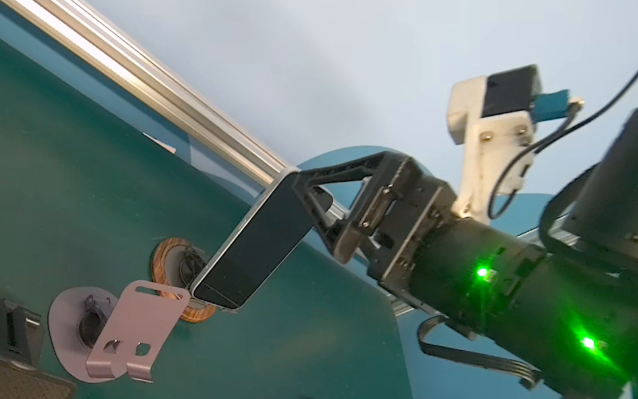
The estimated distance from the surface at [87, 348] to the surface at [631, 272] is 34.1 cm.
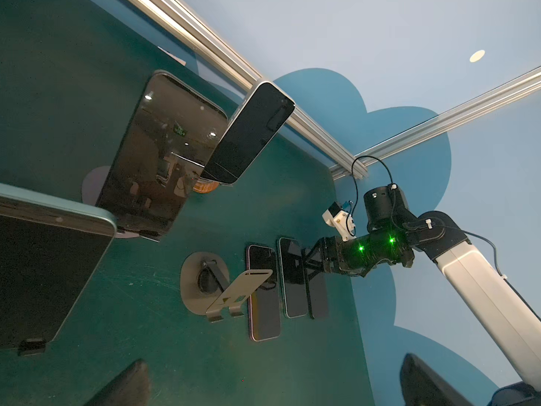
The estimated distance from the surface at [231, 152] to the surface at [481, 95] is 65.0 cm.
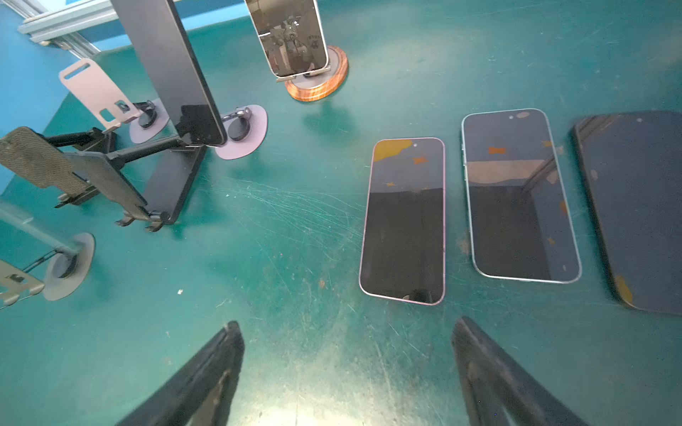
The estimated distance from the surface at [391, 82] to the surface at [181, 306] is 33.8 cm.
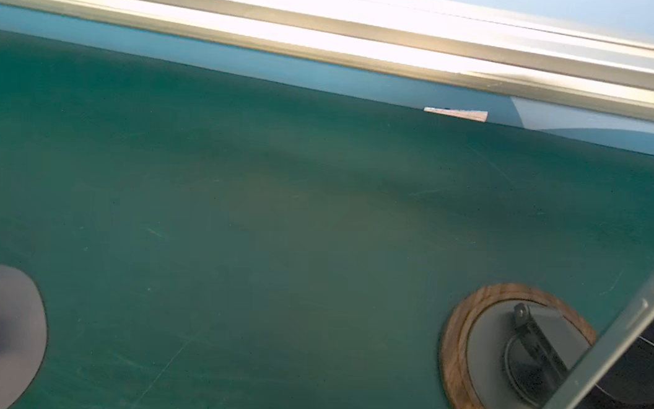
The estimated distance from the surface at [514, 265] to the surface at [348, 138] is 13.3 cm.
